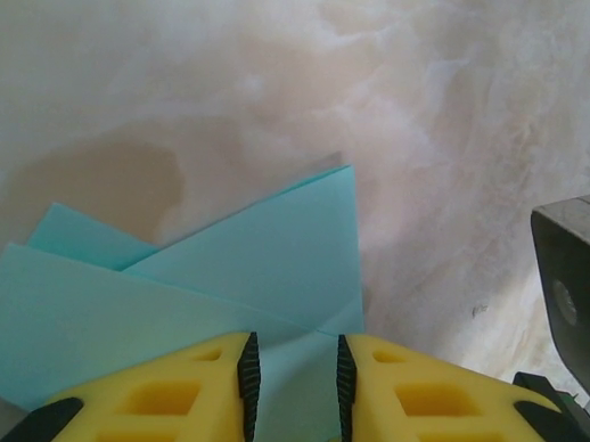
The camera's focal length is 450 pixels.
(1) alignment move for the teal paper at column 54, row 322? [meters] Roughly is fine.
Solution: left by 0.04, up by 0.03
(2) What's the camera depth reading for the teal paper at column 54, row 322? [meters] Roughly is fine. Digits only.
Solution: 0.07
